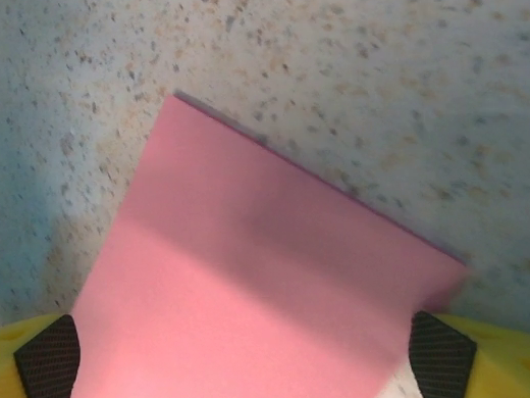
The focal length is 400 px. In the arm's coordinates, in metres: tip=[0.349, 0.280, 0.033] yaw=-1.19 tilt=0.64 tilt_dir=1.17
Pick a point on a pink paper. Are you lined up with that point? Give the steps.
Pink paper: at (250, 299)
Where the gripper would land if it went straight down: (282, 306)
Offset right in the picture ≈ -0.010 m
Offset up in the picture ≈ 0.001 m
Picture right, in the arm's axes = (cos(yaw), sin(yaw)) = (cos(-1.19), sin(-1.19)) = (0.372, -0.928)
Picture up, in the arm's axes = (-sin(yaw), cos(yaw)) = (0.928, 0.372)
Move = offset right · picture right + offset up · picture up = -0.010 · (0.372, -0.928) + 0.001 · (0.928, 0.372) = (-0.003, 0.010) m
New position = tip + move = (0.349, 0.280) + (-0.003, 0.010) = (0.346, 0.290) m
Length of the move = √((-0.003)² + 0.010²) = 0.010 m
Lined up (within 0.02 m)? 0.010 < 0.02, so yes
